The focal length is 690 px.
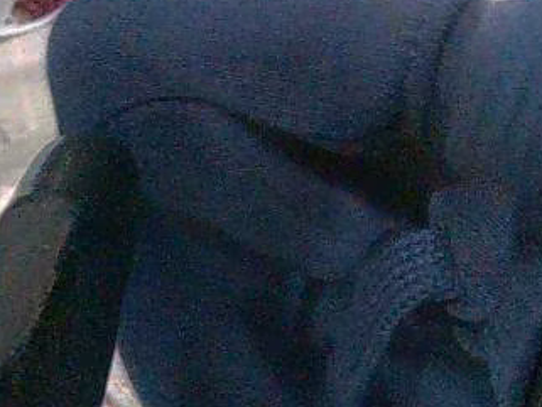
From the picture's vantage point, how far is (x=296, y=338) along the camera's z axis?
0.112m

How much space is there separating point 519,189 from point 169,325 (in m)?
0.061

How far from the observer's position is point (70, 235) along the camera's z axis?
7.2 centimetres

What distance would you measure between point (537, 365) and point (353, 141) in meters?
0.035

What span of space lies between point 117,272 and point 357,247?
1.30 inches

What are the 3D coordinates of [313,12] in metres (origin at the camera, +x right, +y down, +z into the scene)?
(0.006, -0.026, 0.093)

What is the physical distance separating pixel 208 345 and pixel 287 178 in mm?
33

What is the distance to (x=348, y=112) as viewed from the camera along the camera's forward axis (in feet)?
0.298

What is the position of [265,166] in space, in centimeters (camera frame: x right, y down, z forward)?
(-0.1, -0.6, 10.0)

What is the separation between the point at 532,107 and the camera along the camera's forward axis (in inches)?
2.97

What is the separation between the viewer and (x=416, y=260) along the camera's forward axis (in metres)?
0.088

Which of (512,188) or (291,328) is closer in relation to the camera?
(512,188)

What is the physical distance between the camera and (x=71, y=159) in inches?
3.49

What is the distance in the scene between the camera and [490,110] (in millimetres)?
79

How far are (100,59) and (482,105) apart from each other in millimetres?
56

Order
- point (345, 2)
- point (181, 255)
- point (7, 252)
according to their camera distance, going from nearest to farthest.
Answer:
point (7, 252)
point (345, 2)
point (181, 255)

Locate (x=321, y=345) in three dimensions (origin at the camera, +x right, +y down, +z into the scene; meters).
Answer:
(0.008, 0.021, 0.108)

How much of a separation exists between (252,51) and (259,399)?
57 millimetres

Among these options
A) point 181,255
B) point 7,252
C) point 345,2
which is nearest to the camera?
point 7,252

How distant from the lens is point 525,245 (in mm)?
78

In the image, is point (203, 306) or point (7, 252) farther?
point (203, 306)

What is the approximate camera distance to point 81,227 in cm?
7.5

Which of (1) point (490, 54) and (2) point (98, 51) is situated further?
(2) point (98, 51)
